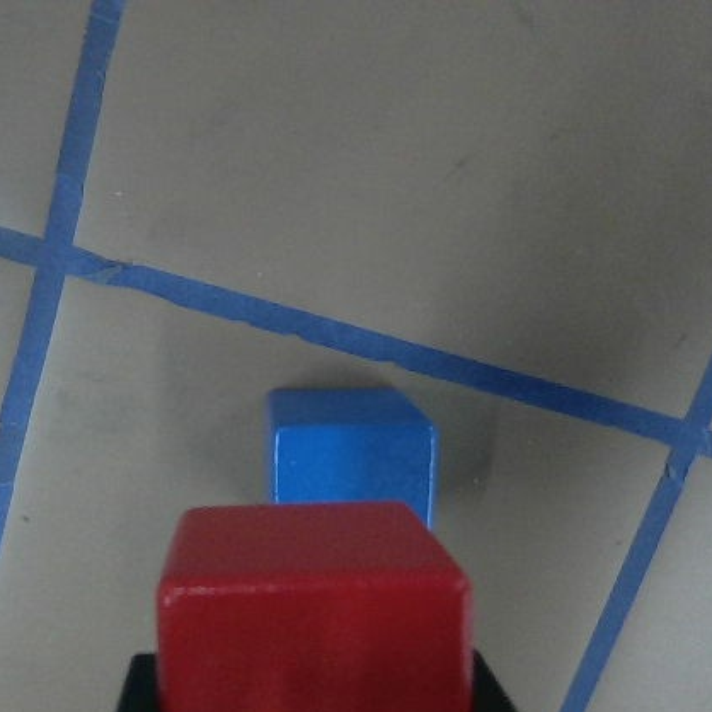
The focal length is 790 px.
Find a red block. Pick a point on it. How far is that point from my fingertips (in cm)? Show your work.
Where the fingertips would meet: pixel (303, 694), depth ≈ 16.0 cm
Red block: pixel (315, 654), depth ≈ 12.4 cm
Ahead = object depth - fingertip depth = 12.4 - 16.0 = -3.6 cm
Right of the fingertips ≈ -0.1 cm
Down from the fingertips ≈ -1.9 cm
Straight-line distance = √(ahead² + right² + down²) = √((-3.6)² + (-0.1)² + (-1.9)²) = 4.1 cm
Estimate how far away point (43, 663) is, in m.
0.30
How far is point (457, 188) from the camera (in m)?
0.27
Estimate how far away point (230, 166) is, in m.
0.26
